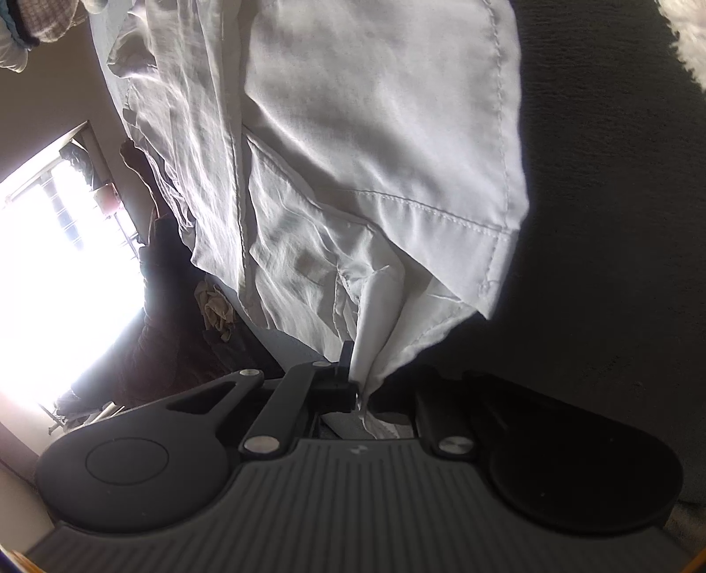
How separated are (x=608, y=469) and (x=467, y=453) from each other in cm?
2.9

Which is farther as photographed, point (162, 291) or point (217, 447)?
point (162, 291)

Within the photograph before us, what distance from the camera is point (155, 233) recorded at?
747 mm

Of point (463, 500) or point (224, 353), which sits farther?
point (224, 353)

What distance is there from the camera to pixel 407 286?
0.367 feet

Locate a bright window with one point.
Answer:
(58,265)

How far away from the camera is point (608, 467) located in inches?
1.64

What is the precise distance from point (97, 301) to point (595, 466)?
275.4 cm

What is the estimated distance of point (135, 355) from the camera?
0.826m

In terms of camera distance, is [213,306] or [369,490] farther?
[213,306]

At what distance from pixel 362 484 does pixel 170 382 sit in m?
1.073

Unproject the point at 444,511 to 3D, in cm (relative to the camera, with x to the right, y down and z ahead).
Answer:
(1.3, 3.5, 4.1)

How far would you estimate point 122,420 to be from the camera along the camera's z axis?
53 millimetres

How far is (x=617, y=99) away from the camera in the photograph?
0.047 m

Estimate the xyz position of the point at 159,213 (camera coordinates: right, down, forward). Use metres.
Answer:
(-0.521, -0.175, 0.733)

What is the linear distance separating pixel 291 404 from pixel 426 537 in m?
0.045

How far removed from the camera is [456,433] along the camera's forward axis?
0.196ft

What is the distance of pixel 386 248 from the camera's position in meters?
0.113
